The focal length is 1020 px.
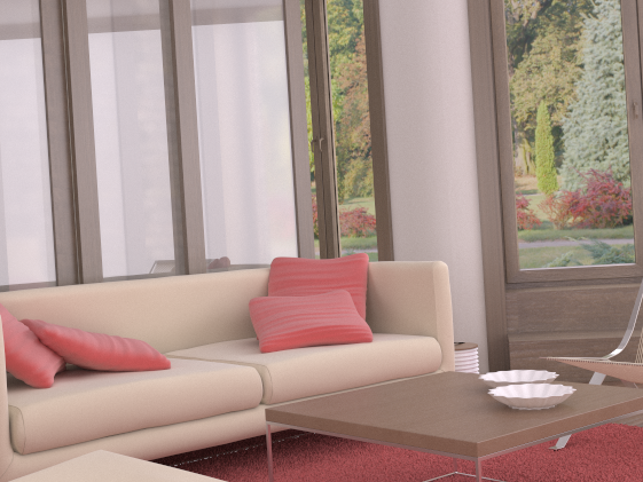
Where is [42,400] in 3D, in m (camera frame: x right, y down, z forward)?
(-0.90, 0.52, 3.29)

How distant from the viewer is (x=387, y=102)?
6423mm

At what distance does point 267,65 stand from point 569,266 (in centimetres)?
238

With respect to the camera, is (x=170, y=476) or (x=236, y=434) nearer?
(x=170, y=476)

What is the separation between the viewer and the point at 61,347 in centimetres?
366

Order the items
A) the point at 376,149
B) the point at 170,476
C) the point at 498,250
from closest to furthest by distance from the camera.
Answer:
1. the point at 170,476
2. the point at 498,250
3. the point at 376,149

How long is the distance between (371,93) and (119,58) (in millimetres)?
2174

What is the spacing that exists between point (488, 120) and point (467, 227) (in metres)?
0.64

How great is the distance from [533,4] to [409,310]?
264 centimetres

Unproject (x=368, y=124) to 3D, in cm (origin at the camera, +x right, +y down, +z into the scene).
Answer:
(33, -81, 705)

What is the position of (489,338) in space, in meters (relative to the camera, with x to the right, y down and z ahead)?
(1.00, 0.58, 6.04)

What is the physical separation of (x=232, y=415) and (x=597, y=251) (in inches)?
131

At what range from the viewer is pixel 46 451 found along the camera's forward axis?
328 centimetres

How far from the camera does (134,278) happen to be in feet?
15.6

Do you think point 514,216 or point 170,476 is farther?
point 514,216

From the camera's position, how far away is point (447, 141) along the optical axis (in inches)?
239

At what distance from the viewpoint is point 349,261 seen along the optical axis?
4806 mm

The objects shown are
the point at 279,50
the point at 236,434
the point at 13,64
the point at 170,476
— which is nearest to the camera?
the point at 170,476

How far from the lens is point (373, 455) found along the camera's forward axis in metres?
4.05

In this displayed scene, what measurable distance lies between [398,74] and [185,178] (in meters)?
2.00

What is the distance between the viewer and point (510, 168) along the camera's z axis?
6.36 metres

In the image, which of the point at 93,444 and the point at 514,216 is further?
the point at 514,216

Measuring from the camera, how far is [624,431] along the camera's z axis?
4.26 m
